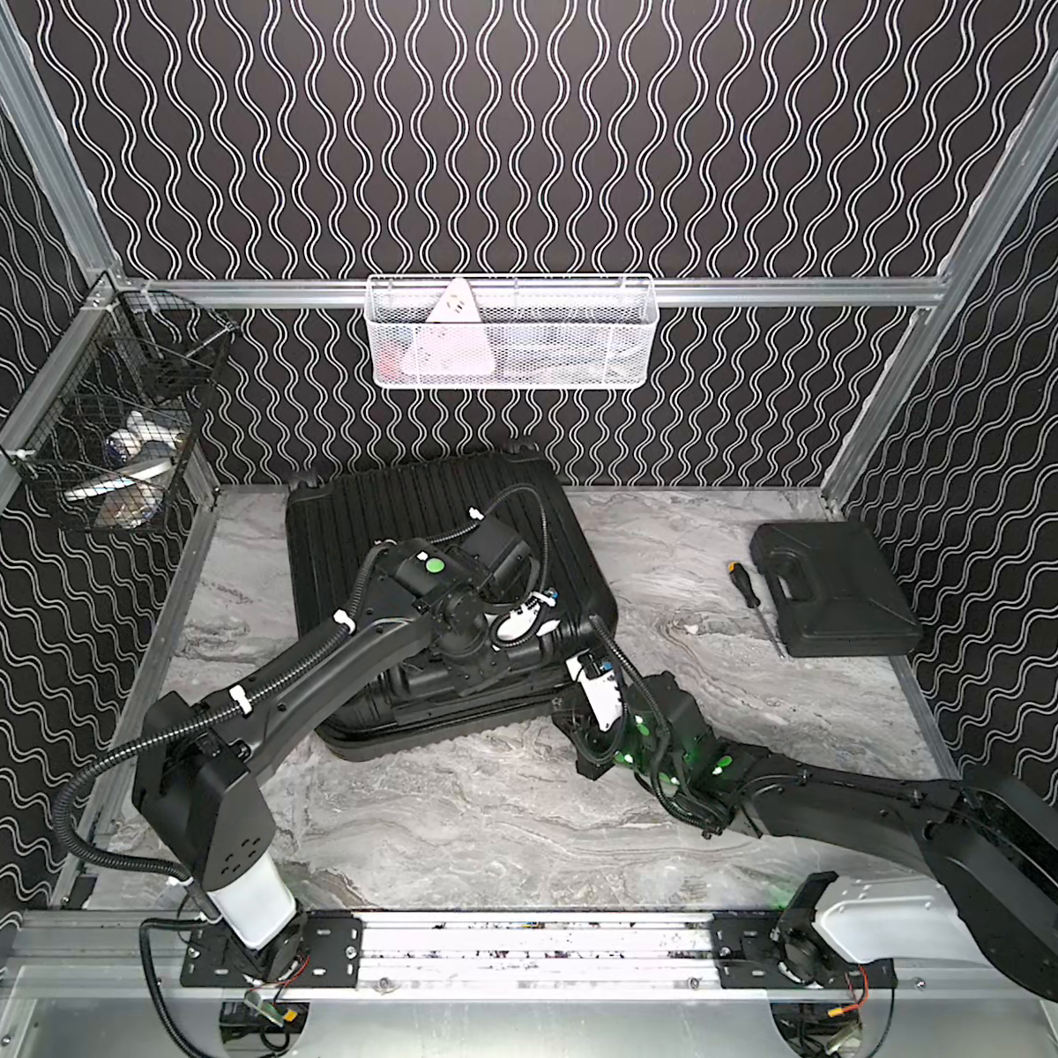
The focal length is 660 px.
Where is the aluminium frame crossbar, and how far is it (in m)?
(133, 290), 0.928 m
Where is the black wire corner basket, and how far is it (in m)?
(107, 442), 0.856 m
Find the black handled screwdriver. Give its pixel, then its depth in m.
(741, 577), 1.077 m
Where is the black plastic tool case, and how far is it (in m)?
(832, 587), 1.020 m
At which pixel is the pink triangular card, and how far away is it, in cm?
(453, 342), 88.5 cm
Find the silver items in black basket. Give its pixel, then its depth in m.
(138, 456), 0.873 m
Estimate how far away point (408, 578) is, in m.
0.550
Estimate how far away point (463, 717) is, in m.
0.833
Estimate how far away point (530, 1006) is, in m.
0.721
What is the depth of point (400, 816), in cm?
85.8
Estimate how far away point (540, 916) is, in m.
0.788
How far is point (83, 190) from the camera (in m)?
0.851
